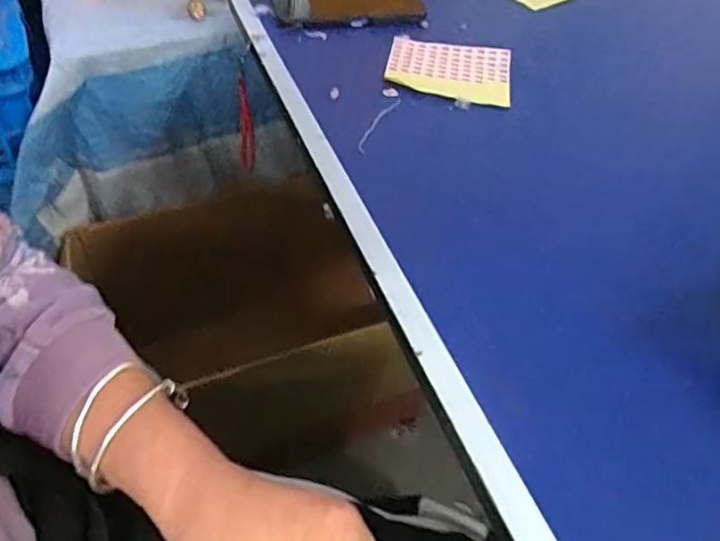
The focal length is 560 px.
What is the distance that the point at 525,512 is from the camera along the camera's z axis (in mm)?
289

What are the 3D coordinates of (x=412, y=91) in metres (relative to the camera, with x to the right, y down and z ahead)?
(0.048, -0.169, 0.518)

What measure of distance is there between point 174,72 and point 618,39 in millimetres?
569

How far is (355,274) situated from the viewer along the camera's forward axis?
0.887 meters

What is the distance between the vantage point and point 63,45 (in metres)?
0.576

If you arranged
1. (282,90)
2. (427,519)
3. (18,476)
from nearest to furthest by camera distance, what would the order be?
(18,476)
(427,519)
(282,90)

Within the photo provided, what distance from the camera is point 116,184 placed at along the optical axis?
27.84 inches

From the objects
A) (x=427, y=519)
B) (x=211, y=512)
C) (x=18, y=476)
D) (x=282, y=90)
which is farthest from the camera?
(x=282, y=90)

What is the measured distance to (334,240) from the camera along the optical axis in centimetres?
85.1

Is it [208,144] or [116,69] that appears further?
[208,144]

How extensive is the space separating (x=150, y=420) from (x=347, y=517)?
117 millimetres

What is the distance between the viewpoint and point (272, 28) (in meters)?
0.571

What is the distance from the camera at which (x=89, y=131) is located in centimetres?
64.4

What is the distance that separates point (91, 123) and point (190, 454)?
488 mm

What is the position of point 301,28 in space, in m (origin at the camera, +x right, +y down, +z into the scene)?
(-0.063, -0.257, 0.577)

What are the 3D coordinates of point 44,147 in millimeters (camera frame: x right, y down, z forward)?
(-357, -140, 618)

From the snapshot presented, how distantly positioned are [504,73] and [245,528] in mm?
470

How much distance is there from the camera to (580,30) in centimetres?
70.7

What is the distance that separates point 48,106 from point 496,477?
1.895 feet

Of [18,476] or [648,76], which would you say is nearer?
[18,476]

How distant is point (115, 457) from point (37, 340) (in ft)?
0.271

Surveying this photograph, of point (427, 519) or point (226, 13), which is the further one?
point (226, 13)

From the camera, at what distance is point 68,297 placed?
0.349 metres
